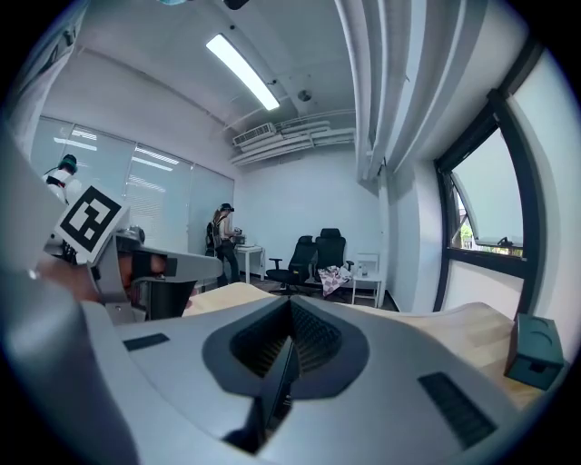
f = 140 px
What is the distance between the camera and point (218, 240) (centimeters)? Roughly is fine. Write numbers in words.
two hundred thirty-two centimetres
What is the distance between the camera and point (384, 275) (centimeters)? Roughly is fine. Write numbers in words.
one hundred sixty-four centimetres
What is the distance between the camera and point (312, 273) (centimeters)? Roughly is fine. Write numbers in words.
two hundred seventeen centimetres
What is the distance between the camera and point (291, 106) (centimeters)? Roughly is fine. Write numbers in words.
two hundred eight centimetres
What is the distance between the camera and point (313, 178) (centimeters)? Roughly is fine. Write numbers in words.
two hundred sixty-two centimetres
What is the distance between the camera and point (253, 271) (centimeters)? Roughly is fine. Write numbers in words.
three hundred seven centimetres
